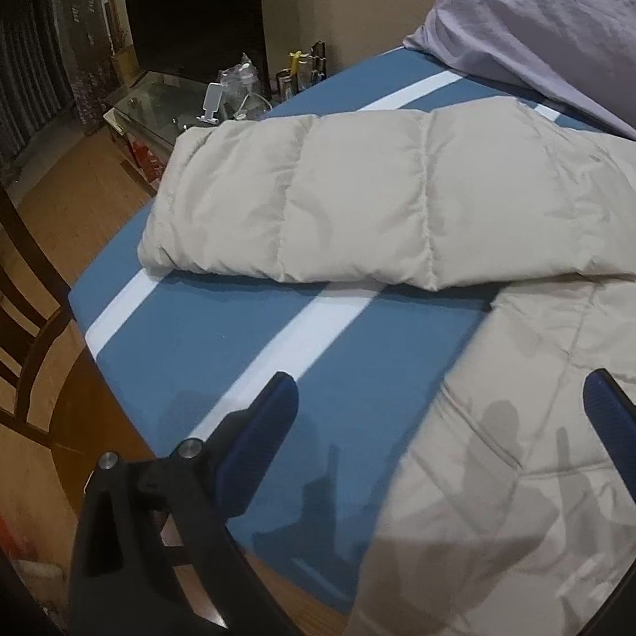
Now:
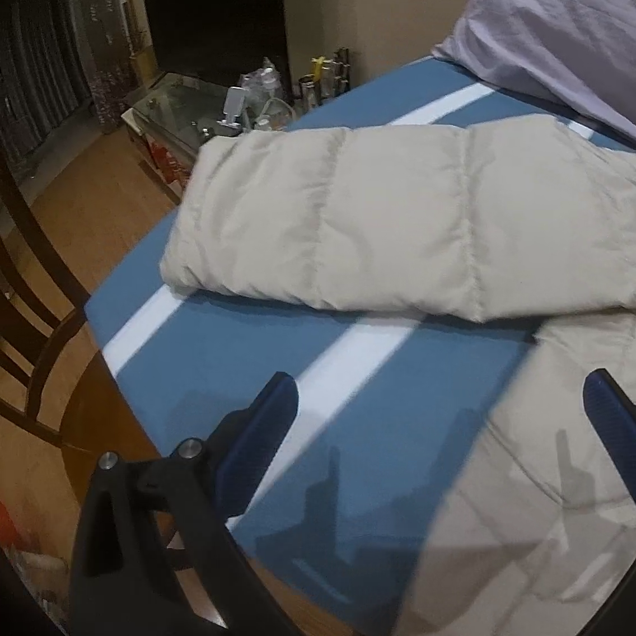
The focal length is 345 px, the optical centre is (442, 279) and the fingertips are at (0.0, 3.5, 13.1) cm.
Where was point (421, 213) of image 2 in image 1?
[380, 190]
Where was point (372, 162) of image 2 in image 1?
[336, 145]
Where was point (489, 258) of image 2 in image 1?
[444, 230]
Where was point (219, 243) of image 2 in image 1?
[191, 224]
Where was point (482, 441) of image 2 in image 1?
[438, 406]
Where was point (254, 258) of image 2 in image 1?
[223, 237]
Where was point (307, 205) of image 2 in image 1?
[274, 186]
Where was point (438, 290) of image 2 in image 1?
[394, 261]
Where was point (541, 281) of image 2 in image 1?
[495, 249]
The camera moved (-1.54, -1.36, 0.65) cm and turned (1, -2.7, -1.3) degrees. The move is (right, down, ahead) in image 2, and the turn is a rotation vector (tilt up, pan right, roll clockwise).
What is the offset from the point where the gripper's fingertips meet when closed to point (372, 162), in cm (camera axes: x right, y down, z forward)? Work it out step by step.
Match in image 1: (336, 145)
Lens distortion: too large to triangulate
Estimated depth ≈ 24.1 cm
Right of the camera ≈ -5.2 cm
Down from the camera ≈ -8.7 cm
From the fingertips = (right, down, depth) - fingertips = (-5.2, -8.7, 24.1) - (0.0, 3.5, 13.1) = (-5.2, -12.2, 11.0) cm
Between the fingers? no
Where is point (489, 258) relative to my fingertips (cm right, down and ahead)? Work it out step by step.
Match in image 1: (444, 230)
Lens distortion: small
Corrected for the turn = (444, 230) rotated by (-1, 2.7, 1.3) degrees = (461, 236)
Shift in x = 461 - 489 = -28 px
Pixels from centre = 461 - 442 = 19 px
Depth = (focal length × move right - pixels from centre × move ahead) / shift = (345 × (-1.54) - 19 × 0.65) / (-28) = (-531.3 - 12.35) / (-28) = -543.65 / (-28) = 19.4 cm
Right of the camera = (x - centre x) × depth / focal length = (489 - 442) × 19.4 / 345 = 2.6 cm
Down from the camera = (y - centre y) × depth / focal length = (258 - 279) × 19.4 / 345 = -1.2 cm
From the fingertips = (right, down, depth) - fingertips = (2.6, -1.2, 19.4) - (0.0, 3.5, 13.1) = (2.6, -4.7, 6.3) cm
Between the fingers? no
